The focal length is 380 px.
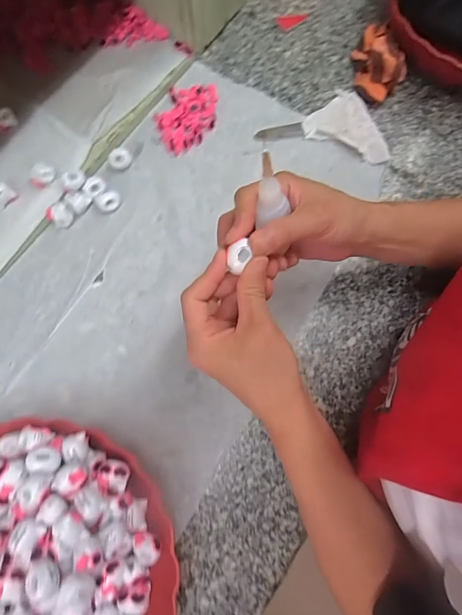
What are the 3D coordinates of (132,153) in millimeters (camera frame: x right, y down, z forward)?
(-112, -174, 436)

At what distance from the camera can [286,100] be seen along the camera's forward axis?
47.2cm

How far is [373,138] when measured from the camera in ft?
1.464

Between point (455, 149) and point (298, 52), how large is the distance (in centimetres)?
22.6

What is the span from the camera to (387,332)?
0.395 meters

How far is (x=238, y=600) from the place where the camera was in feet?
1.064

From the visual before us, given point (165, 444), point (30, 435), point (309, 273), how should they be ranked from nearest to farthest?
point (30, 435), point (165, 444), point (309, 273)

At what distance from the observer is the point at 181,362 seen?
1.247ft

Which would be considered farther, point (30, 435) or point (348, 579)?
point (30, 435)

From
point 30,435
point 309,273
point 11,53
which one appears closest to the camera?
point 30,435

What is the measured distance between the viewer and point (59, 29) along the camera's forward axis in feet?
1.478

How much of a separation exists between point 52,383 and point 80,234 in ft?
0.527

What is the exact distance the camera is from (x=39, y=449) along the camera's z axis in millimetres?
308

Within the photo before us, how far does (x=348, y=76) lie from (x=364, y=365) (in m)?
0.353

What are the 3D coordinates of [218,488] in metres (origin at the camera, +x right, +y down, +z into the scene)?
(-0.012, 0.170, 0.350)

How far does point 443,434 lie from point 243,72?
0.462 metres

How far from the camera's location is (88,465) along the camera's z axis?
1.048 ft

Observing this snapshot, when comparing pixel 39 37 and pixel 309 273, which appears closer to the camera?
pixel 309 273

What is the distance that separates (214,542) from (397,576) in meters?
0.152

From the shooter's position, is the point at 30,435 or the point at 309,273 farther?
the point at 309,273

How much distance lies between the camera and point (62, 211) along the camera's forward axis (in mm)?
403

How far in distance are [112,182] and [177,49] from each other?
0.182m

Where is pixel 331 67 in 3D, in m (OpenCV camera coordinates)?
(0.123, -0.295, 0.485)
